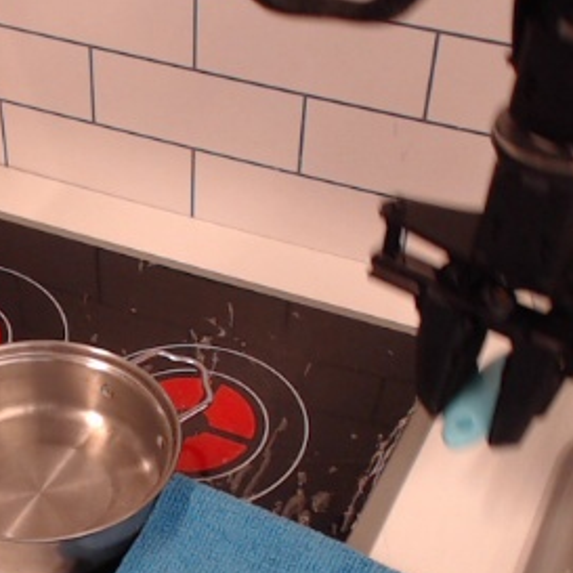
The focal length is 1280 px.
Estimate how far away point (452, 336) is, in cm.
42.0
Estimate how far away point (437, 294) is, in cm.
41.5
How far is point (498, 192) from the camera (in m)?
0.384
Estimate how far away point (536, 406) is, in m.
0.415
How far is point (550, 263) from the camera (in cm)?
38.5
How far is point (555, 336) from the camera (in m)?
0.399
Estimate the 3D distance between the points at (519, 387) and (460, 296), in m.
0.035
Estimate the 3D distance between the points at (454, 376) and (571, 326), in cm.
5.3
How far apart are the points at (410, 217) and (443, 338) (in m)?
0.042
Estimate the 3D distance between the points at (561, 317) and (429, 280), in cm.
4.4
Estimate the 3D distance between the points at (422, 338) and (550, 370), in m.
0.045
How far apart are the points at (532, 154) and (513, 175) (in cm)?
1.6
